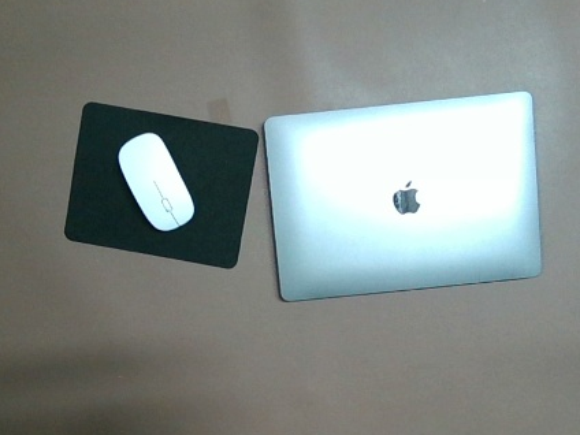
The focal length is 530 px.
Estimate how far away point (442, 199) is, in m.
0.60
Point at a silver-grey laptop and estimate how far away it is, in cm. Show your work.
Location: (398, 196)
Edge pixels: (273, 209), (537, 183)
Apparent span = √((537 - 273)² + (209 - 183)²) = 265 px
True span ≈ 30.2 cm
Depth = focal length × true span / apparent span = 530 × 30.2 / 265 = 60.4 cm
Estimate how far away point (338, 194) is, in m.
0.60
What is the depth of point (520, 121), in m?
0.59
